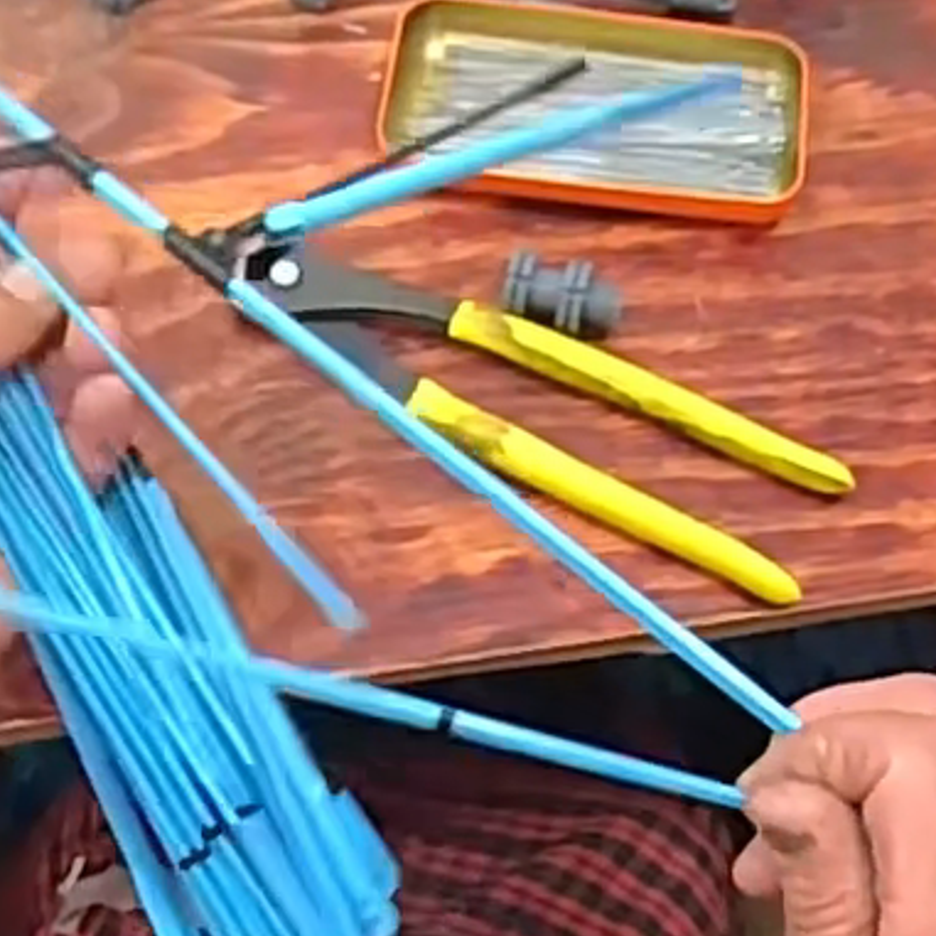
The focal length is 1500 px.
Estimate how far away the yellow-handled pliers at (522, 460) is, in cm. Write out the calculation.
Edge pixels: (293, 250), (805, 491)
Physical size across the view ≈ 17.9 cm
Size in the image = √((805 - 293)² + (491 - 250)²) = 566 px
Distance from the camera = focal length · physical size / size in the image = 1500 · 17.9 / 566 = 47.4 cm
